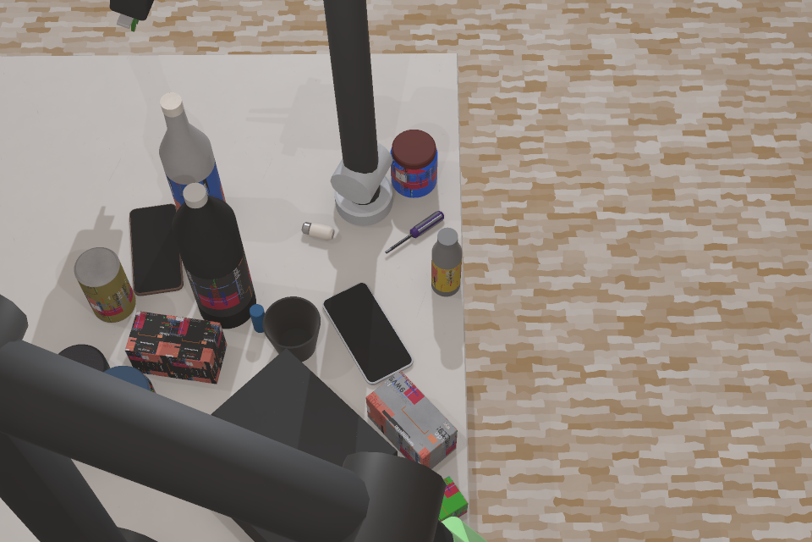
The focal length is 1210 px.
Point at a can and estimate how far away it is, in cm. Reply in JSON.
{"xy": [105, 284], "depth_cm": 172.9}
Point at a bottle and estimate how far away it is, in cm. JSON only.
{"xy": [213, 257], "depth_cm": 163.9}
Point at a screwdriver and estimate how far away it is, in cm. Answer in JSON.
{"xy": [421, 228], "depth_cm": 188.7}
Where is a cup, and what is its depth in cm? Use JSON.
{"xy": [293, 326], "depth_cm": 181.4}
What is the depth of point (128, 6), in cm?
167.2
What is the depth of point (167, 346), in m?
1.73
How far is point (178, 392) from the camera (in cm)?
177.3
